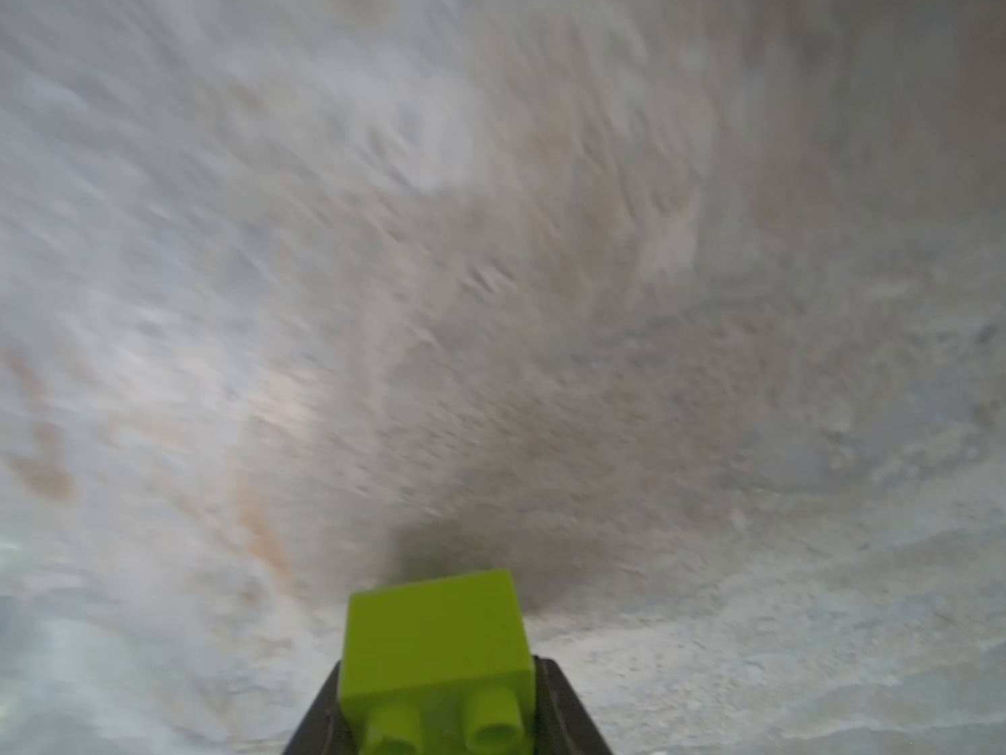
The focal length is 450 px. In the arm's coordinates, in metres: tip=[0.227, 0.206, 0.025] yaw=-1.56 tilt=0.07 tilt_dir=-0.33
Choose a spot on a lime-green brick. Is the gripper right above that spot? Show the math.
Lime-green brick: pixel (440, 641)
Going straight down, the gripper lands at: (446, 677)
Offset right in the image ≈ -0.002 m
Offset up in the image ≈ 0.021 m
Image right, in the arm's axes = (cos(yaw), sin(yaw)) = (cos(-1.56), sin(-1.56)) = (0.011, -1.000)
Image up, in the arm's axes = (-sin(yaw), cos(yaw)) = (1.000, 0.011)
Move = offset right × image right + offset up × image up = -0.002 × (0.011, -1.000) + 0.021 × (1.000, 0.011) = (0.021, 0.002) m
Goal = tip + move = (0.227, 0.206) + (0.021, 0.002) = (0.248, 0.208) m
Length of the move = √(0.021² + 0.002²) = 0.021 m
Lined up (within 0.02 m)? 0.021 ≥ 0.02, so no
